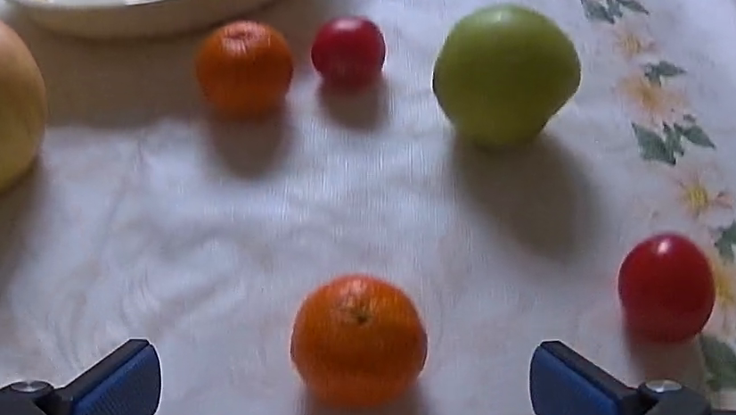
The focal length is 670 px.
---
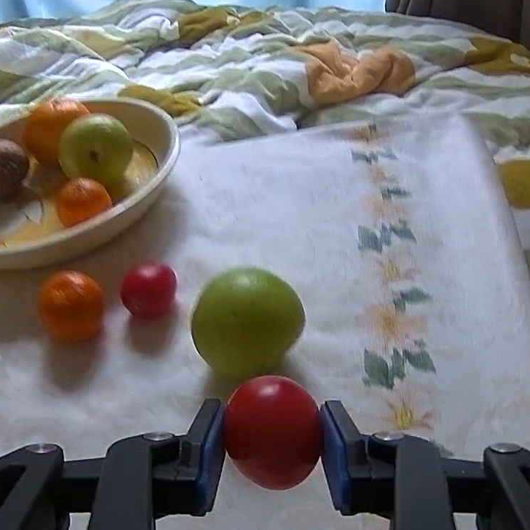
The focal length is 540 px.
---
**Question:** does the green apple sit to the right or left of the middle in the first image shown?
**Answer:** Right

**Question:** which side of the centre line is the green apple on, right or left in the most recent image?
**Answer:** Left

